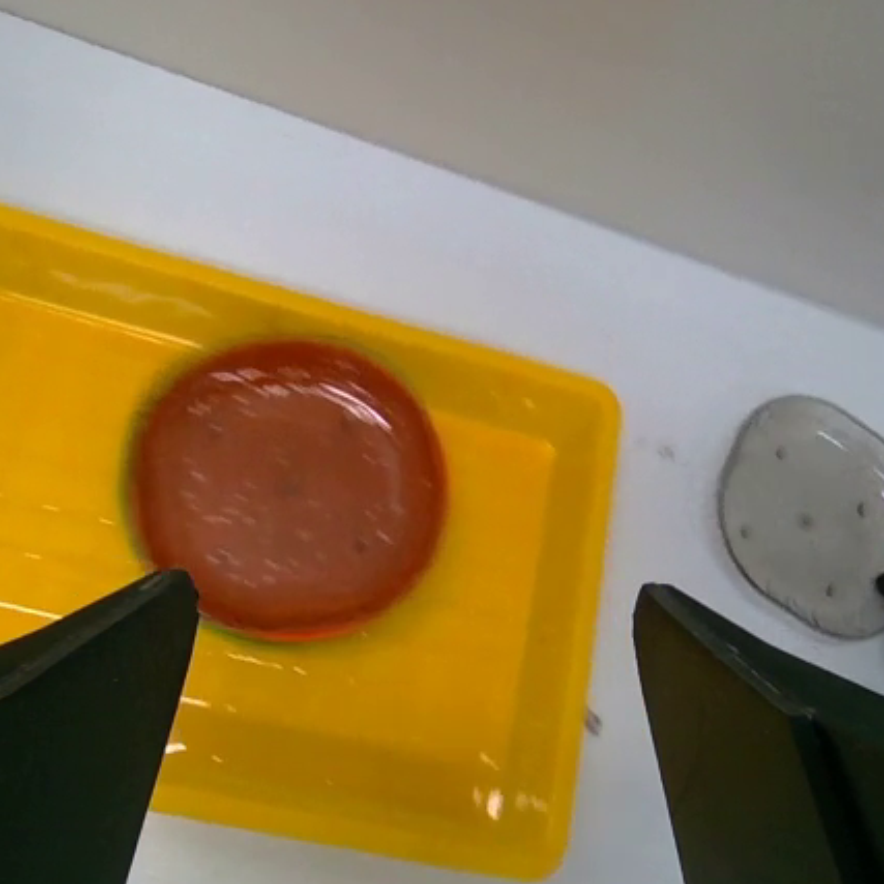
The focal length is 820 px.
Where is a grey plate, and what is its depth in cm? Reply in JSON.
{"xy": [816, 508], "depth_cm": 51.2}
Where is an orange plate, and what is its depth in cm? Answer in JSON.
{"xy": [288, 487], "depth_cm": 38.8}
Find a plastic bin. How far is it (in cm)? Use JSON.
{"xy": [464, 704], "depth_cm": 42.1}
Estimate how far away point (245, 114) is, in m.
0.493
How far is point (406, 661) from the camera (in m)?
0.419
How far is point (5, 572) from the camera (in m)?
0.385
